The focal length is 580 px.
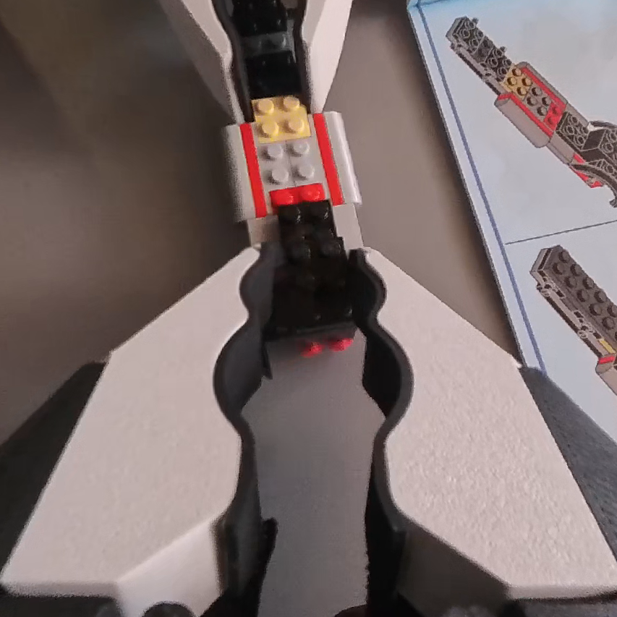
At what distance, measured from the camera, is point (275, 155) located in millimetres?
174

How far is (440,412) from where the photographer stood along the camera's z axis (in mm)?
86

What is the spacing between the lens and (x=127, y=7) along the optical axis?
0.23 meters

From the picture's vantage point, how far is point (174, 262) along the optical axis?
0.19 meters

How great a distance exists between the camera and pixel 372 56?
0.685 feet

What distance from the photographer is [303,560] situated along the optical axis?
0.503 feet

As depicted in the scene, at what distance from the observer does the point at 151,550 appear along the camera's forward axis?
6.7 cm

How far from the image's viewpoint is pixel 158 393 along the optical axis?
0.09 metres

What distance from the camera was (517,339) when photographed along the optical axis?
0.17m
